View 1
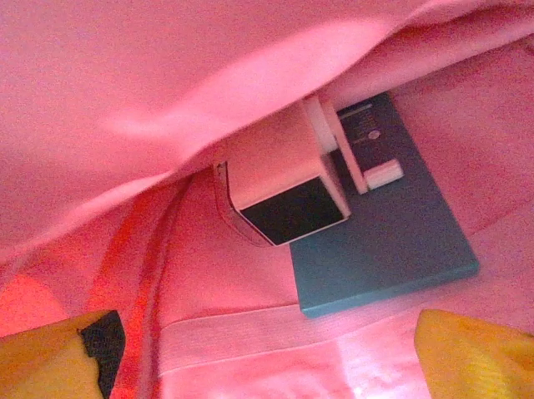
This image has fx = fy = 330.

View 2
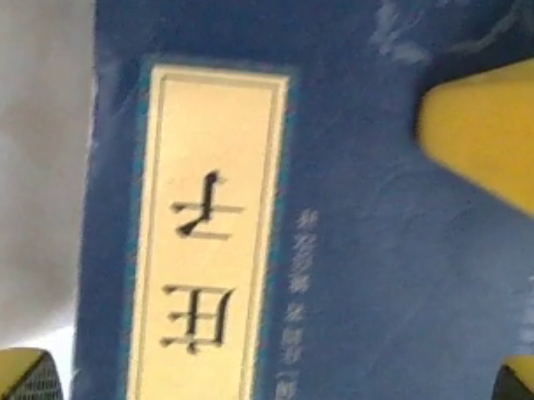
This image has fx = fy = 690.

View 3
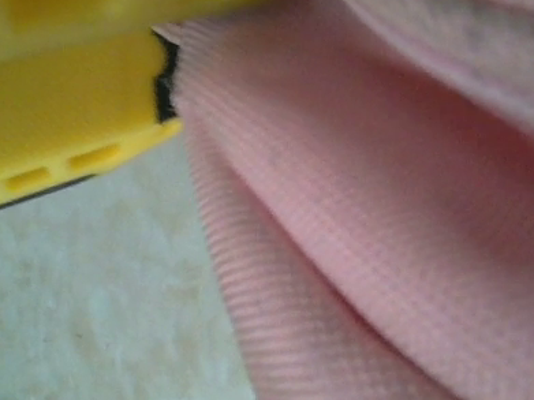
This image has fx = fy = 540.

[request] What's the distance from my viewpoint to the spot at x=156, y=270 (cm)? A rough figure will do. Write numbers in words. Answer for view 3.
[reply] Twenty centimetres.
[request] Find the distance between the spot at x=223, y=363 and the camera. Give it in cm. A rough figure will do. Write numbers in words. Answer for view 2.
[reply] Seventeen centimetres.
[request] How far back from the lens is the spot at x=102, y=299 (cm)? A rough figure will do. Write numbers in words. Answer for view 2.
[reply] Sixteen centimetres.
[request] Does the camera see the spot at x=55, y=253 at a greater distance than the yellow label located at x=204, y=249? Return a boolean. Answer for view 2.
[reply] True
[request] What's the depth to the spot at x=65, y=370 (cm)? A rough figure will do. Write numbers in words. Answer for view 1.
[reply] Seven centimetres.
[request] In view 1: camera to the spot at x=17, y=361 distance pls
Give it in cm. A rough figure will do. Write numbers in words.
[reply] Seven centimetres.
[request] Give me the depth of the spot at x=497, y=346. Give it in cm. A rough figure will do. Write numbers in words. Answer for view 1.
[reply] Seven centimetres.
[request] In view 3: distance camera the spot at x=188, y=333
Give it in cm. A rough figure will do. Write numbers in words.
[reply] Eighteen centimetres.
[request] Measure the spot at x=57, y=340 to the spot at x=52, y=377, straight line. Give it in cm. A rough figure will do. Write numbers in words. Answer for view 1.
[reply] One centimetre.
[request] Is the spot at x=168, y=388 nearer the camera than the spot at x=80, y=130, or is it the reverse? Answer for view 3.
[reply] The spot at x=80, y=130.
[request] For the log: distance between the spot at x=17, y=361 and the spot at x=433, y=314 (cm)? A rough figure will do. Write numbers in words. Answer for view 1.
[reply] Ten centimetres.
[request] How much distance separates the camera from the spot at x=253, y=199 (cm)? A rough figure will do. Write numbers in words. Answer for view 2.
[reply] Sixteen centimetres.
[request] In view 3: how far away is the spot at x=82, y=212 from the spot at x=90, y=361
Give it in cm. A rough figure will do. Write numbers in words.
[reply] Six centimetres.
